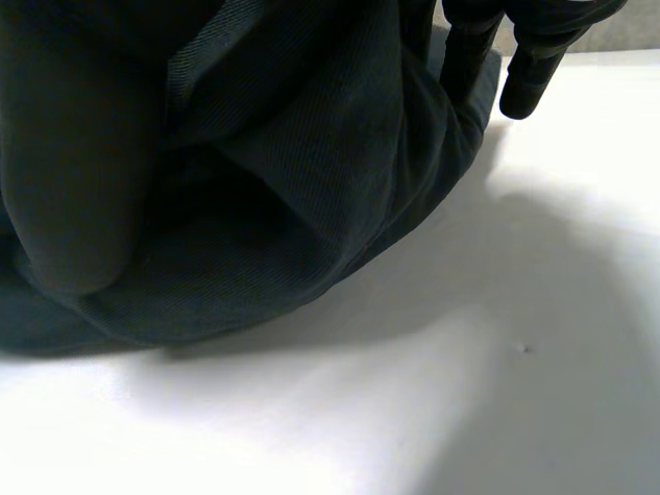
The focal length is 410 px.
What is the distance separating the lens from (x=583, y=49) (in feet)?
1.88

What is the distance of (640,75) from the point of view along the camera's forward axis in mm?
362

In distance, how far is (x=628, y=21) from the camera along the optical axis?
0.53 meters

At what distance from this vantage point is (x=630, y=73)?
37.7cm

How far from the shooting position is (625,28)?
536 mm

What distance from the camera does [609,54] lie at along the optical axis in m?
0.52
